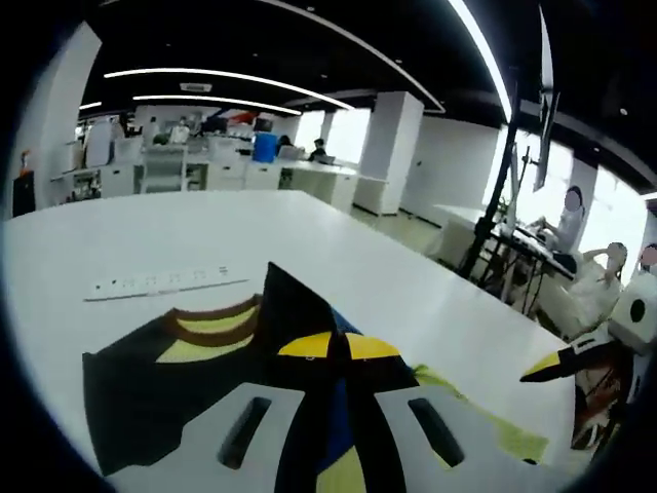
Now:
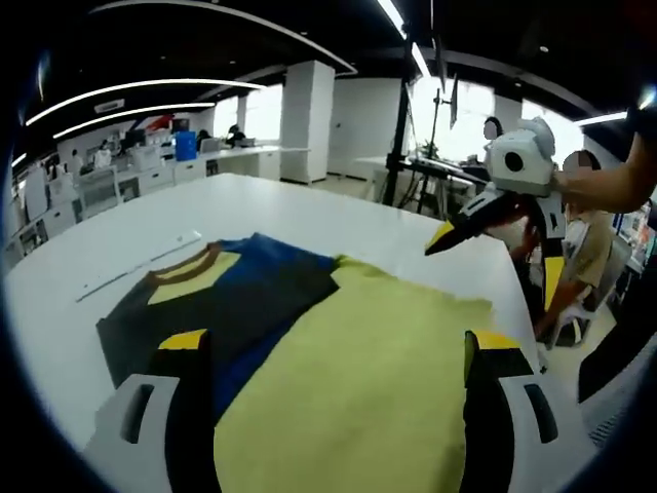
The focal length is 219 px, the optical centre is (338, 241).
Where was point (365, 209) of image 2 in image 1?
[448, 283]
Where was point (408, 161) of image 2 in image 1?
[498, 232]
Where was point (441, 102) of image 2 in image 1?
[530, 161]
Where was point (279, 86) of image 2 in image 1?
[367, 111]
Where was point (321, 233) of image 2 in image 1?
[398, 316]
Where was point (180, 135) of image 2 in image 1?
[261, 134]
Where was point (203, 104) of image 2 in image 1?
[290, 110]
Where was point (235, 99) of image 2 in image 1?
[322, 113]
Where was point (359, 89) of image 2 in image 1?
[445, 130]
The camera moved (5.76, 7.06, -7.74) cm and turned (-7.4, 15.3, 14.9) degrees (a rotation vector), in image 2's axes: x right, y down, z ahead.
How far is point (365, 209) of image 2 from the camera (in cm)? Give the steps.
In image 1: (448, 283)
Lens distortion: too large to triangulate
Estimated depth ≈ 57.5 cm
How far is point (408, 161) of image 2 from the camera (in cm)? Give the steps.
In image 1: (498, 232)
Lens distortion: too large to triangulate
Estimated depth ≈ 70.6 cm
